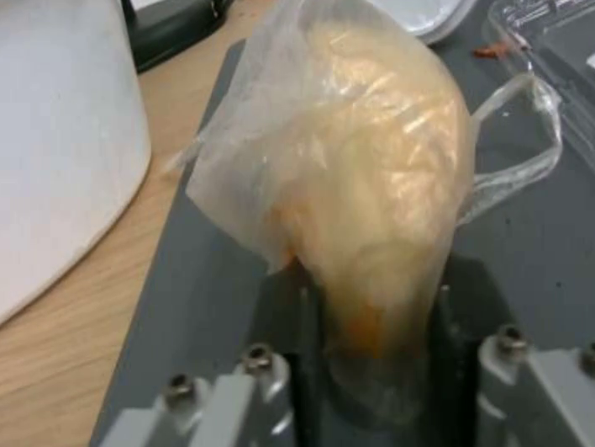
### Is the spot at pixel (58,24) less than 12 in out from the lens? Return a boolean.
True

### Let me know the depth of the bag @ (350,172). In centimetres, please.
9.8

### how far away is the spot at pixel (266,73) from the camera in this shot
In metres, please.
0.111

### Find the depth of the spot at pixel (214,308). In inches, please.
6.0

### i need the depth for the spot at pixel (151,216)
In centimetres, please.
21.5

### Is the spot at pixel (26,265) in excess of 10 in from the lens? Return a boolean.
False

